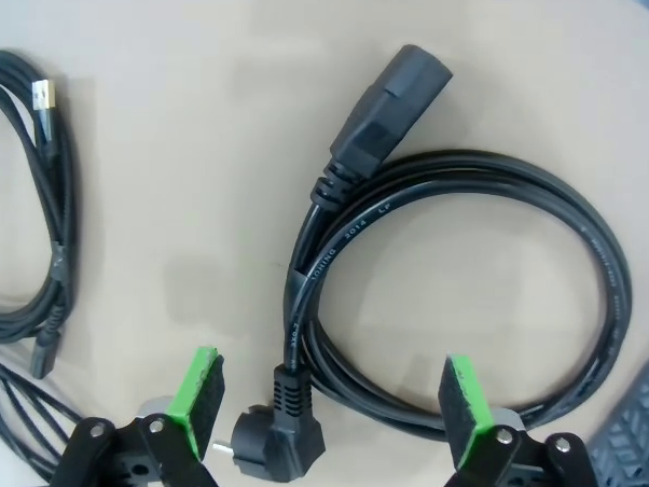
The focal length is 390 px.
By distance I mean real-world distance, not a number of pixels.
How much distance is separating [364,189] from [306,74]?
0.045m

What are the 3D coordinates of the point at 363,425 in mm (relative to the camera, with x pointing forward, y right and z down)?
(179, 19, 90)

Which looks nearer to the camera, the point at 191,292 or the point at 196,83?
the point at 196,83

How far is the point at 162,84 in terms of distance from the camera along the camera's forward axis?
132mm

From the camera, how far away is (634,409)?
0.158 m

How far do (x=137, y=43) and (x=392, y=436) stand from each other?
21.3 centimetres

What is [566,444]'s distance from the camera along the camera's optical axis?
74 millimetres

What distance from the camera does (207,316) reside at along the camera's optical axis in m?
0.164

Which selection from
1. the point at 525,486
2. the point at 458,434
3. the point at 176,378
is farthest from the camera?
the point at 176,378

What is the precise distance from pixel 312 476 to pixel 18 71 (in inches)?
10.30

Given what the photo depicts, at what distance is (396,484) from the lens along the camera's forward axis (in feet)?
0.641

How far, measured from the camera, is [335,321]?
0.160 metres

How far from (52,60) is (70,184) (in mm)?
58

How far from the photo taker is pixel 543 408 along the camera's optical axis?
16.4cm

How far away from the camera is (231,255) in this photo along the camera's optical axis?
153 mm

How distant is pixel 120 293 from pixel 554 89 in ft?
0.663

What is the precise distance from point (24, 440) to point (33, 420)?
5.3cm

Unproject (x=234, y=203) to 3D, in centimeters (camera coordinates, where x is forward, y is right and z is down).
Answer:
(14.6, -3.4, -1.5)

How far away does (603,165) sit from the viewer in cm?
12.6

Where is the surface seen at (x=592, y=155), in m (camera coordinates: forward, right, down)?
(0.125, 0.104, -0.035)

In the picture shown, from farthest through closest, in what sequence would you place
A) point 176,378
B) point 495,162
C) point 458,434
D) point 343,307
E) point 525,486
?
point 176,378
point 343,307
point 495,162
point 458,434
point 525,486

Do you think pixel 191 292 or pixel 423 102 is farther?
pixel 191 292

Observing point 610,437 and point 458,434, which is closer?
point 458,434
